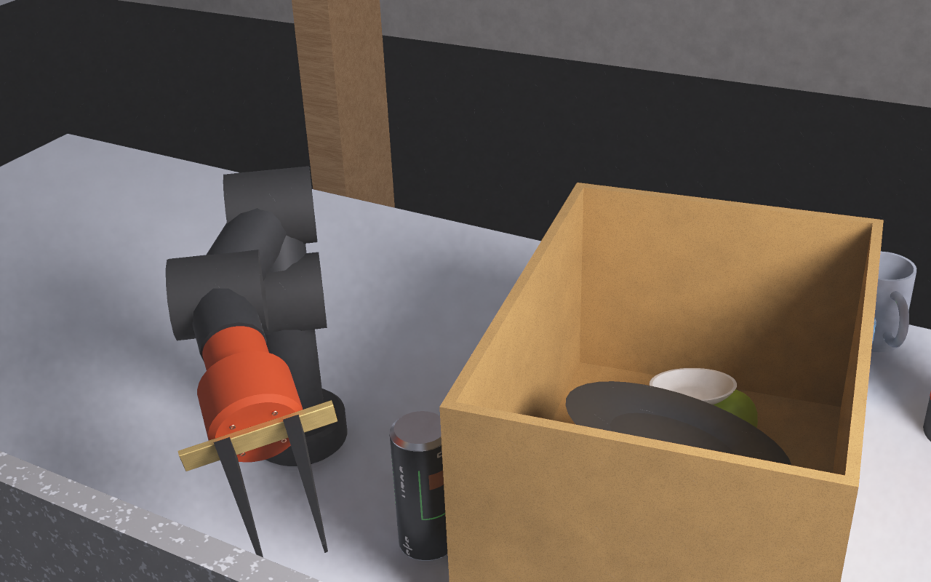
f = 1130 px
* **camera range gap the bowl at (697, 383) over the can at (419, 485):** 163 millimetres
* **point (615, 354) observed depth:** 1249 millimetres
* **point (531, 562) distance from viewpoint:** 899 millimetres
* **further back: point (447, 294) or point (325, 441):** Point (447, 294)
